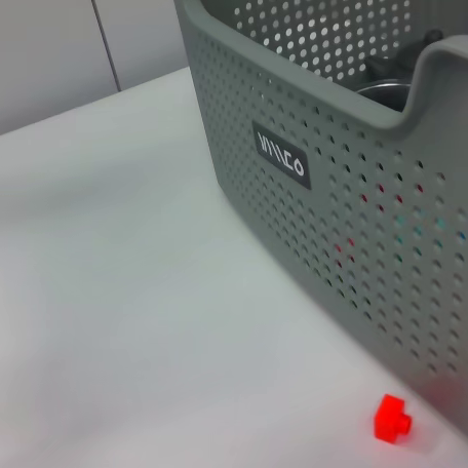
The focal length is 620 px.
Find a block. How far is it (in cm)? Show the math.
Pixel: (393, 418)
Edges: (386, 441), (400, 398)
Size in pixels = √((400 - 386)² + (441 - 398)²) = 45 px
Actual size ≈ 2.1 cm
Depth = focal length × actual size / size in pixels = 620 × 2.1 / 45 = 28.9 cm
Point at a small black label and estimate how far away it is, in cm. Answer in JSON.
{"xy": [280, 164], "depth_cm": 32.1}
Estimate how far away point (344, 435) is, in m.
0.300
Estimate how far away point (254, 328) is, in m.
0.366
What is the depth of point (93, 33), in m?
0.663
